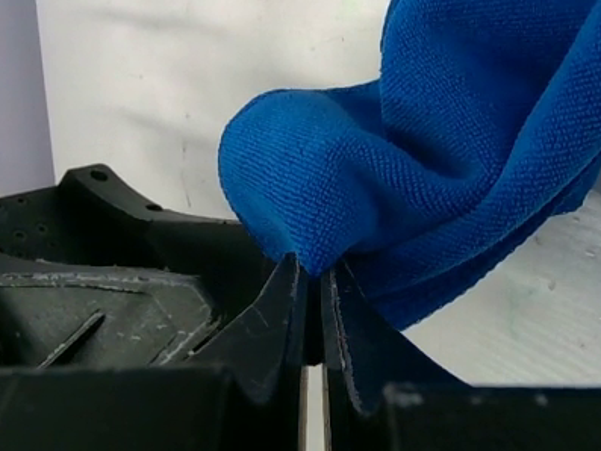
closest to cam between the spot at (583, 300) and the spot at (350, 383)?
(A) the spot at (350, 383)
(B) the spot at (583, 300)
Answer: (A) the spot at (350, 383)
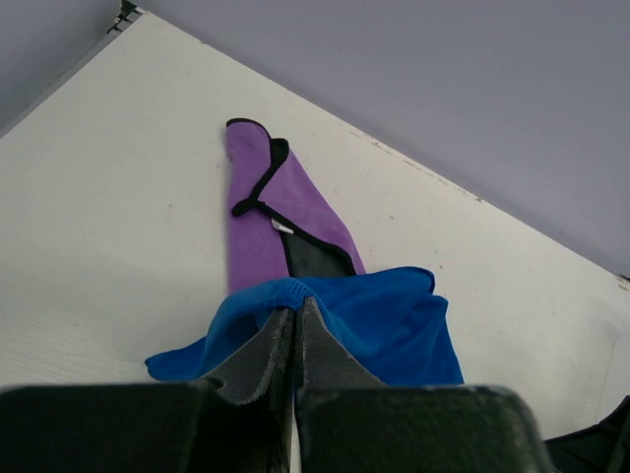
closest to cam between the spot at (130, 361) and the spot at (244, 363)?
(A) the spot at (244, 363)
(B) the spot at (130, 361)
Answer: (A) the spot at (244, 363)
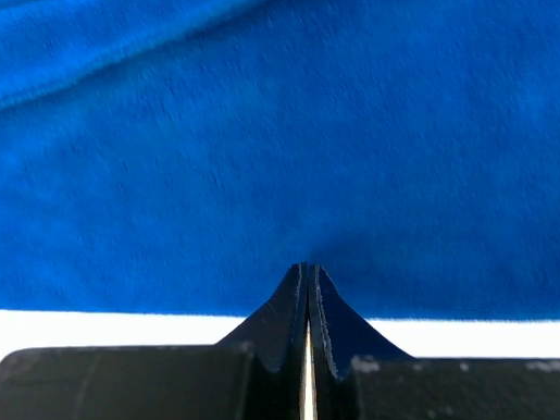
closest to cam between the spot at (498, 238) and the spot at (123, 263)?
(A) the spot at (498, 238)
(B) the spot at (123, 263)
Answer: (A) the spot at (498, 238)
